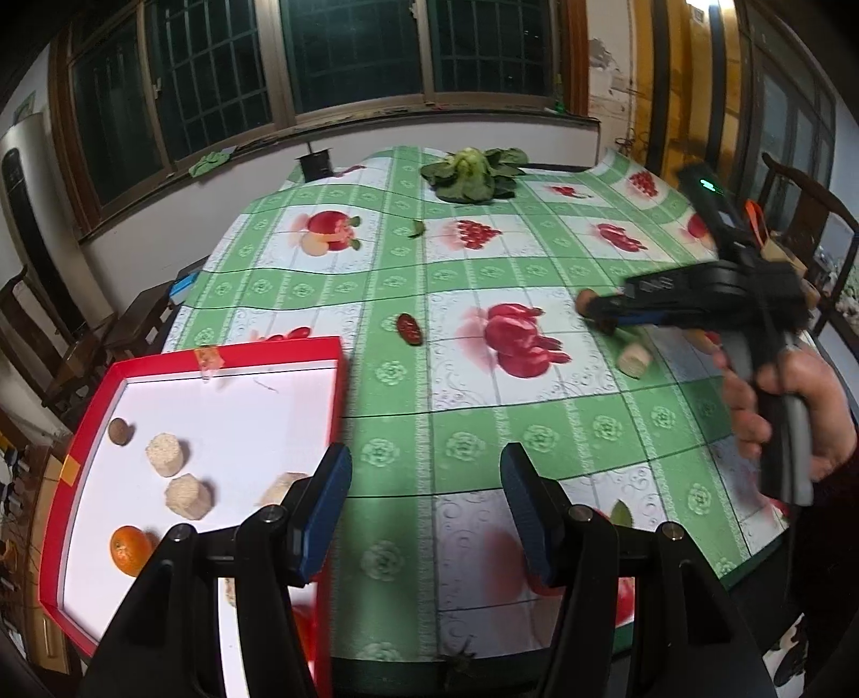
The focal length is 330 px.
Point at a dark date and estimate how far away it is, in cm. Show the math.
Pixel: (408, 329)
Opposite edges: (398, 314), (419, 346)
Apparent size = sqrt((419 - 398)^2 + (346 - 314)^2) = 38 px
True size ≈ 3.2 cm
Depth = focal length * true size / apparent size = 330 * 3.2 / 38 = 27.8 cm
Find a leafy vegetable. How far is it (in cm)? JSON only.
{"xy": [469, 172], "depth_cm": 46.8}
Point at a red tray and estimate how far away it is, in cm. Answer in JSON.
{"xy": [336, 387], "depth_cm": 20.2}
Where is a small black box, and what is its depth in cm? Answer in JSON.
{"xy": [314, 164], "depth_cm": 48.6}
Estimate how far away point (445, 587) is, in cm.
13.9
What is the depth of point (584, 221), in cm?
41.7
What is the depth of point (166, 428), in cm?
20.3
